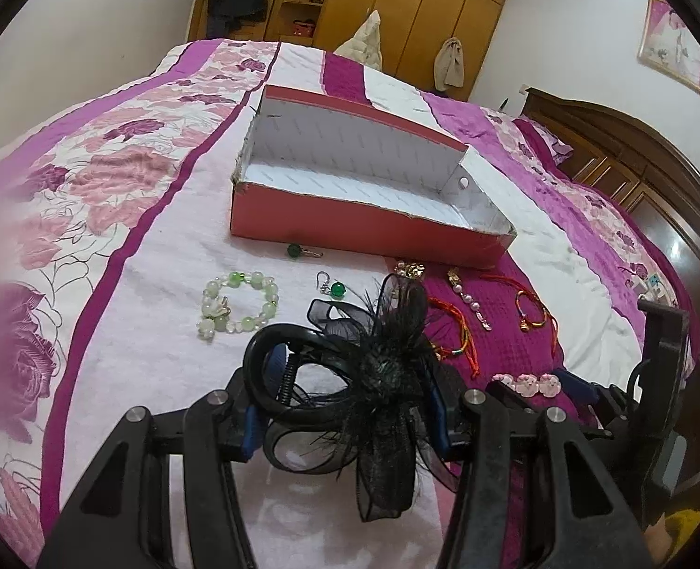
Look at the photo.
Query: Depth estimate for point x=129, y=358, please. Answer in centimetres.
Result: about 11.4cm
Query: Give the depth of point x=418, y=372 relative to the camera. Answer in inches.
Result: about 3.5in
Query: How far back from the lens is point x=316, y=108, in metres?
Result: about 0.274m
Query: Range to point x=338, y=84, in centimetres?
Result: about 89.6cm
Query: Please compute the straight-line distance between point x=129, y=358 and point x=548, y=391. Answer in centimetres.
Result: about 28.5cm
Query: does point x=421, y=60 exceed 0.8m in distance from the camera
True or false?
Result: true
